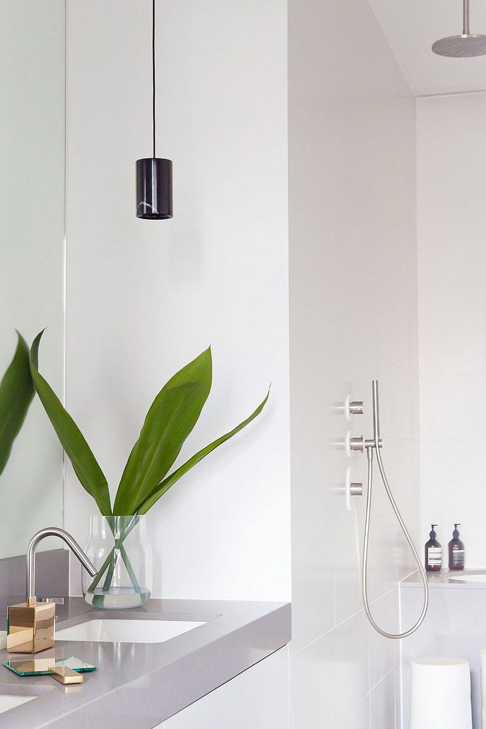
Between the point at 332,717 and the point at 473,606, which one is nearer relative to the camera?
the point at 332,717

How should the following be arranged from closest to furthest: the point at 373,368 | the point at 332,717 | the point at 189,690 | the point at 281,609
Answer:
the point at 189,690, the point at 281,609, the point at 332,717, the point at 373,368

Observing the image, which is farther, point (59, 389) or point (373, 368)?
point (373, 368)

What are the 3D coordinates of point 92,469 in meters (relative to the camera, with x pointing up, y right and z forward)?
(-0.22, -0.32, 2.17)

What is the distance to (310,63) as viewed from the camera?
2512 millimetres

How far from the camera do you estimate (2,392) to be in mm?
2173

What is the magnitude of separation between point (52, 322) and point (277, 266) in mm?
548

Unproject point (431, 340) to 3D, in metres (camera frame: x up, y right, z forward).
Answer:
(0.09, 0.75, 4.14)

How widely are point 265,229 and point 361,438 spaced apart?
834mm

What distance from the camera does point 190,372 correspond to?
211 centimetres

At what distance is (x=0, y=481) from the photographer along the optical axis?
7.03 feet

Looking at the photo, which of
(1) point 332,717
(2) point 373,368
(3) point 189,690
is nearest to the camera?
(3) point 189,690

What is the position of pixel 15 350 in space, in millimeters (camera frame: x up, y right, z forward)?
(30, -493, 2229)

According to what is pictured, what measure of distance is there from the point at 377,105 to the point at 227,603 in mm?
1863

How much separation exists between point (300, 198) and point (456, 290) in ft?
6.18

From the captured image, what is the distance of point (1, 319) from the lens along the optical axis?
86.0 inches

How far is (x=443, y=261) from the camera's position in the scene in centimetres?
416

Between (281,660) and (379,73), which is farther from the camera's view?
(379,73)

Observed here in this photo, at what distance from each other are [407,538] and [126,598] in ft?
4.76

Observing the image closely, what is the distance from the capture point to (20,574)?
2176 mm

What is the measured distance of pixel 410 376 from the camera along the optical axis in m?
3.95

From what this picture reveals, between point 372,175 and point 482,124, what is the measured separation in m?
1.09

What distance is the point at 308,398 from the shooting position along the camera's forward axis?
95.6 inches
